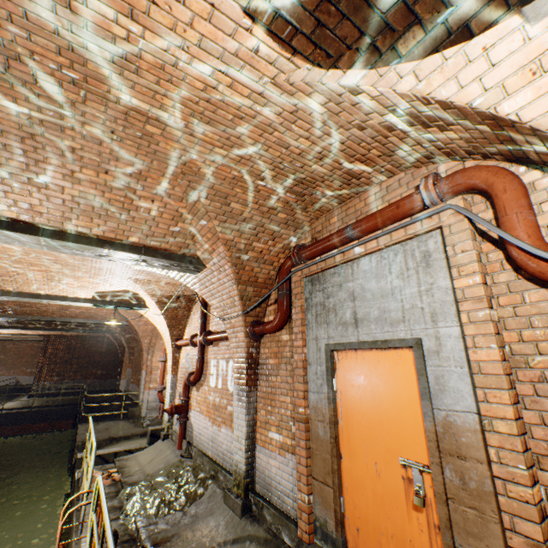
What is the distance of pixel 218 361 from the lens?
252 inches

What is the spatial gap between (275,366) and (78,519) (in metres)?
4.55

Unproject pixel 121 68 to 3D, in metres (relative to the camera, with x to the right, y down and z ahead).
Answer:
(-1.12, -1.51, 2.01)

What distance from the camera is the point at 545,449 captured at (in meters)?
1.83

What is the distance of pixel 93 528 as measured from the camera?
3.31 metres

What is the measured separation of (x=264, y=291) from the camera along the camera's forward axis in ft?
16.2

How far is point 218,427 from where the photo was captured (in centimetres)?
586

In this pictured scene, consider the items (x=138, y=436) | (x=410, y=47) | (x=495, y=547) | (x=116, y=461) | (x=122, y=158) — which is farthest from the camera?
(x=138, y=436)

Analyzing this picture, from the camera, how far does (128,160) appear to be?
292cm

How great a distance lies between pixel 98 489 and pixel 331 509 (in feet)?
9.41

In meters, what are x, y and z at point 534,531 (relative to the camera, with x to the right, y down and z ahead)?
(1.62, 1.59, 1.70)

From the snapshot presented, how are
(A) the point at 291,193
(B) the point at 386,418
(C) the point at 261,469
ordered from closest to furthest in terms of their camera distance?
(B) the point at 386,418 → (A) the point at 291,193 → (C) the point at 261,469

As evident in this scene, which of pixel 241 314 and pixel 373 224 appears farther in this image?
pixel 241 314

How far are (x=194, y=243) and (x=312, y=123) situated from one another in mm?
2728

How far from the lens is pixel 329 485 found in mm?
3137

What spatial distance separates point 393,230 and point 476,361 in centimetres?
138

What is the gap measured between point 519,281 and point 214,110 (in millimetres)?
2799

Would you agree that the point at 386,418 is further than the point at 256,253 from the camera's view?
No

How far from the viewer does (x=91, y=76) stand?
2072 mm

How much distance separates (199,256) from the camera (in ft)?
15.6

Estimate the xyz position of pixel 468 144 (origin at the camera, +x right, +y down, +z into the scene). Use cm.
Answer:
(157, -104, 220)

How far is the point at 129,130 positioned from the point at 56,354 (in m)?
22.1

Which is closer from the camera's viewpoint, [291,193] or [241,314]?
[291,193]
